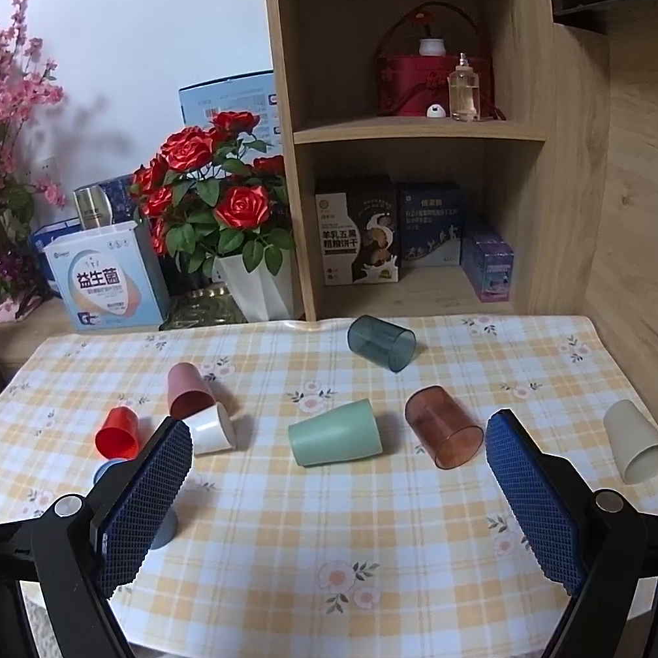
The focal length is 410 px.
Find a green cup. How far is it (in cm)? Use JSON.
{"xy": [343, 433], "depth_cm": 46.7}
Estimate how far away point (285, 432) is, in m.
0.546
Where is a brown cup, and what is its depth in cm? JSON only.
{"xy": [444, 427], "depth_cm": 44.9}
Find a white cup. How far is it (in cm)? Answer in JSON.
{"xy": [212, 433], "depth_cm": 49.0}
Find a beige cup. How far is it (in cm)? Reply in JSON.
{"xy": [640, 451], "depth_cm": 35.9}
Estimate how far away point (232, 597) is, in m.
0.339
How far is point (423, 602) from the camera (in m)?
0.323
